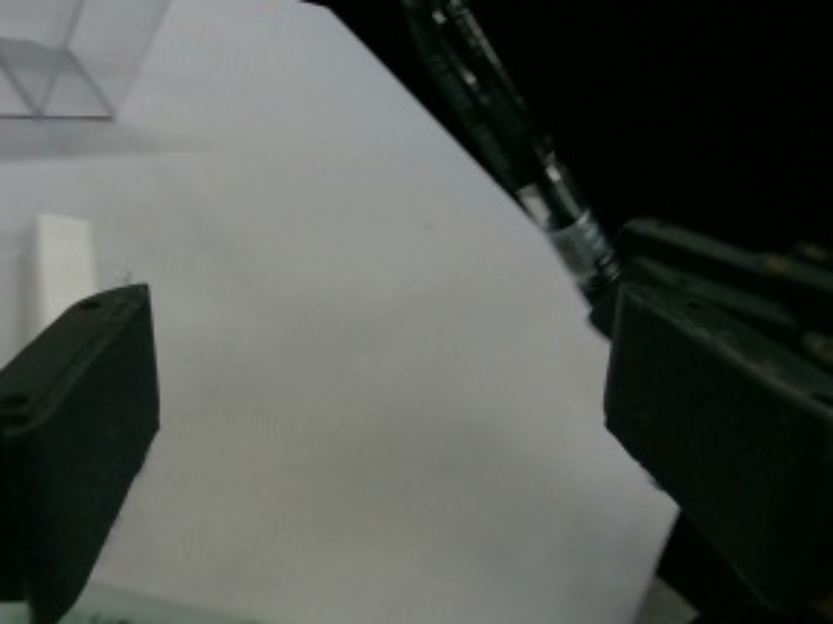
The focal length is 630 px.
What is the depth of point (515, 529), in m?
0.271
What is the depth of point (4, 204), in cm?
23.6
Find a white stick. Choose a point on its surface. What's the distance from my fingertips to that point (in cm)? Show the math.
Where the fingertips would meet: pixel (387, 318), depth ≈ 11.4 cm
White stick: pixel (65, 265), depth ≈ 20.6 cm
Ahead = object depth − fingertip depth = 20.6 − 11.4 = 9.2 cm
Right of the fingertips ≈ -9.7 cm
Down from the fingertips ≈ -1.1 cm
Straight-line distance = √(ahead² + right² + down²) = √(9.2² + (-9.7)² + (-1.1)²) = 13.4 cm
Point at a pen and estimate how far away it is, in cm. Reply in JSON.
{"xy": [489, 88], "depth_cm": 13.1}
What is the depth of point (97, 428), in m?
0.075
